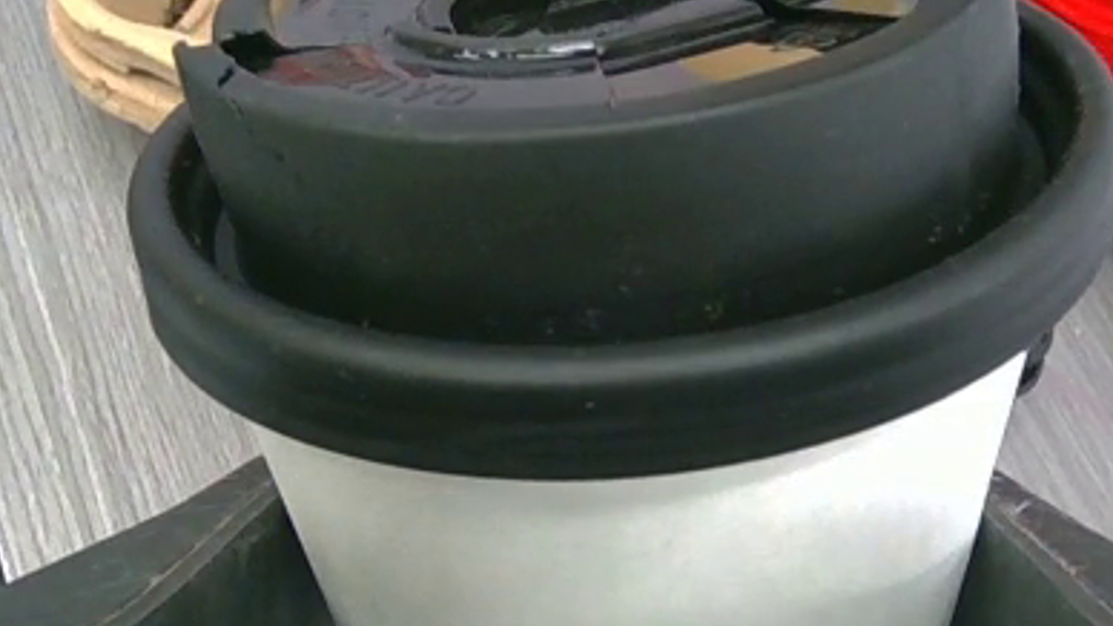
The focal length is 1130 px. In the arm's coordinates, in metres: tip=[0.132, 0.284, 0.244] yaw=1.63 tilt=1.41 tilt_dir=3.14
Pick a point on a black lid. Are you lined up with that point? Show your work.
Black lid: at (709, 96)
Going straight down, the gripper lands at: (631, 467)
Error right in the image: about -0.022 m, after correcting for the viewing angle (in raw pixels, the point is right of the landing spot)
Error up in the image: about -0.011 m, after correcting for the viewing angle (in raw pixels, the point is above the landing spot)
Image right, in the arm's axes = (cos(yaw), sin(yaw)) = (cos(1.63), sin(1.63)) = (-0.059, 0.998)
Image up, in the arm's axes = (-sin(yaw), cos(yaw)) = (-0.998, -0.059)
Move = error right * image right + error up * image up = -0.022 * (-0.059, 0.998) + (-0.011) * (-0.998, -0.059) = (0.012, -0.021) m
New position = tip + move = (0.132, 0.284) + (0.012, -0.021) = (0.144, 0.263) m
Distance to move = sqrt(0.012^2 + (-0.021)^2) = 0.024 m
Lined up (within 0.02 m)? 0.024 >= 0.02, so no
